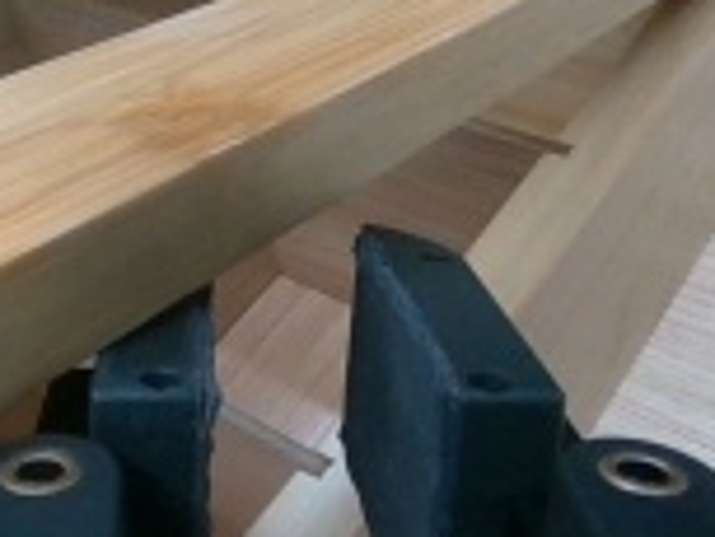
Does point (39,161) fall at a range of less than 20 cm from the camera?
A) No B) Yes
B
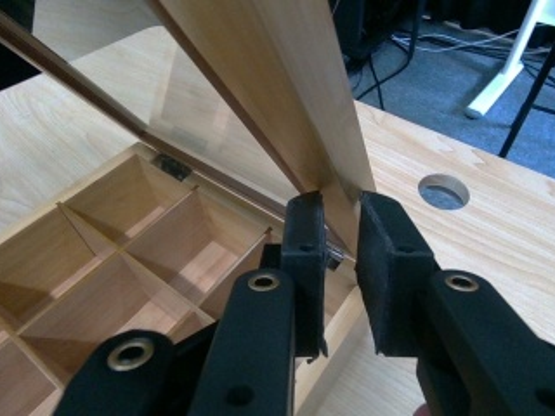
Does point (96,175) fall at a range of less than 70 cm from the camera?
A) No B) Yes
B
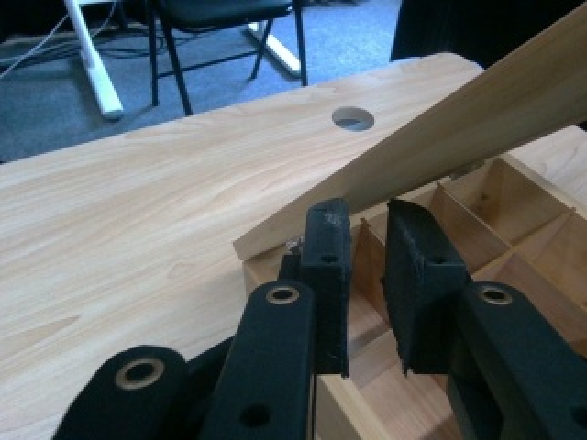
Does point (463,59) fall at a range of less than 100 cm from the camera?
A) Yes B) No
A
